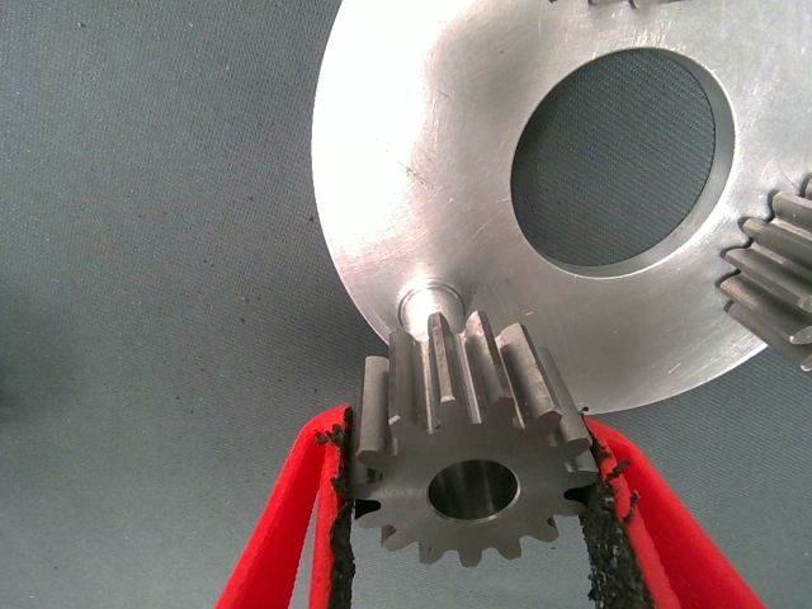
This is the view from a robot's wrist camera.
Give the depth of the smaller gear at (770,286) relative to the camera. about 11.2 cm
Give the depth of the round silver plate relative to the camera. about 10.2 cm
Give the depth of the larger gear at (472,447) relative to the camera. about 7.8 cm
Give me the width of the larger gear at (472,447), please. about 3.7 cm
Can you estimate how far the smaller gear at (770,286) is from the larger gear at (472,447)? about 8.5 cm
